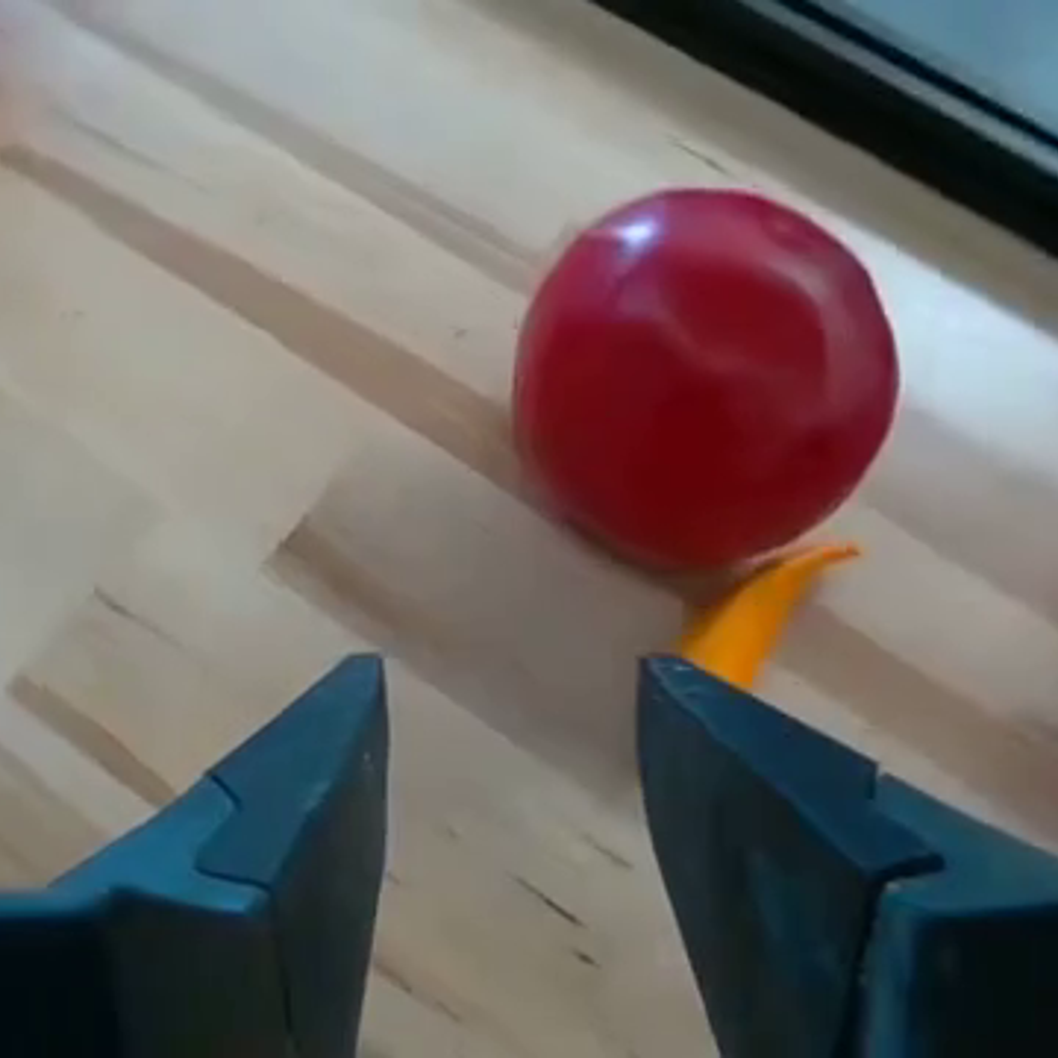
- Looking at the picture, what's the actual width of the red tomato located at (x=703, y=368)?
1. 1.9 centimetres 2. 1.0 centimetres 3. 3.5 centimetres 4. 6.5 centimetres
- 4. 6.5 centimetres
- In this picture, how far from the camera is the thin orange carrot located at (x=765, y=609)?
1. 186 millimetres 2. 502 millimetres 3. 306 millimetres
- 1. 186 millimetres
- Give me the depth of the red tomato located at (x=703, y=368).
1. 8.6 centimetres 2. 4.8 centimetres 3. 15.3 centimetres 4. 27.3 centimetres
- 3. 15.3 centimetres
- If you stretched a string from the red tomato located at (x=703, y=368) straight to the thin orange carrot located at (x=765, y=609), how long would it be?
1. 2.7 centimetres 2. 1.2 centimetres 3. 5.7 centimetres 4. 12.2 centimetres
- 3. 5.7 centimetres
